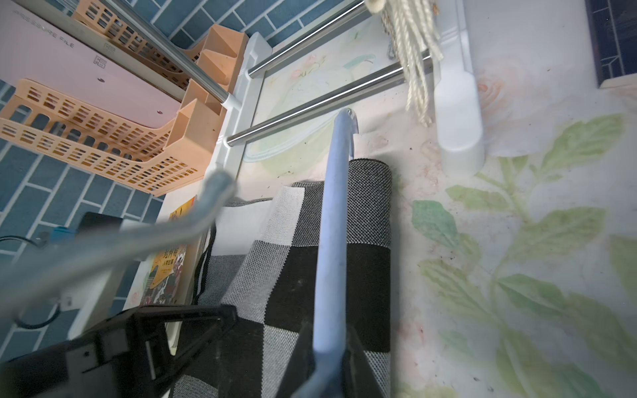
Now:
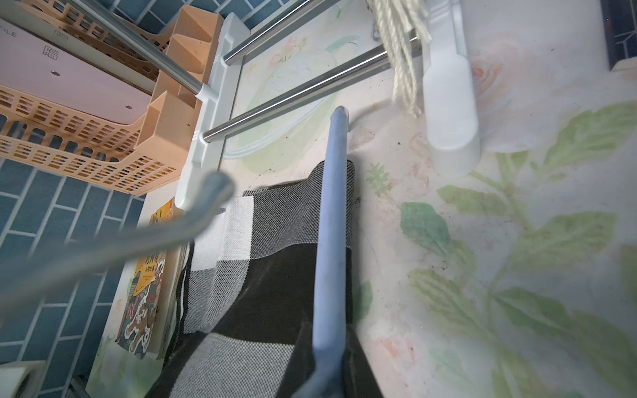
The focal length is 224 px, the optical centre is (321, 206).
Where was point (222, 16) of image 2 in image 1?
[247, 35]
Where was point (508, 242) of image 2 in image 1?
[510, 235]
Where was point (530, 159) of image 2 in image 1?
[530, 162]
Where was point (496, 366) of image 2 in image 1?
[500, 344]
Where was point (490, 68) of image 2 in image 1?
[493, 85]
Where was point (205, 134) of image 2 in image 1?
[229, 139]
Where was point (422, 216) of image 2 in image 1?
[431, 212]
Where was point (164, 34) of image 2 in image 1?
[193, 49]
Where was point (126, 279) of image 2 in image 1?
[143, 273]
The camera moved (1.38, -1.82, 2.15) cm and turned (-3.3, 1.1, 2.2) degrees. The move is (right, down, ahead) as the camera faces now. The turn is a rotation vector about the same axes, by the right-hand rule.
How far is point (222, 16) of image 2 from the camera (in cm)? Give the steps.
Same point in image 1: (247, 35)
Lens distortion: small, but non-square pixels can throw off triangulation
Depth by eye ≈ 49.8 cm
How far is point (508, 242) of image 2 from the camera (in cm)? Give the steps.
Same point in image 1: (510, 235)
Lens distortion: small
Corrected for the turn = (510, 235) rotated by (3.3, -1.1, -2.2) degrees = (503, 215)
Parallax in y = 215 - 242 = -27 px
Pixels from centre = 215 - 206 = 9 px
Depth = (focal length * move down - pixels from centre * move ahead) / parallax = (224 * (-1.82) - 9 * 2.15) / (-27) = (-407.68 - 19.35) / (-27) = -427.03 / (-27) = 15.8 cm
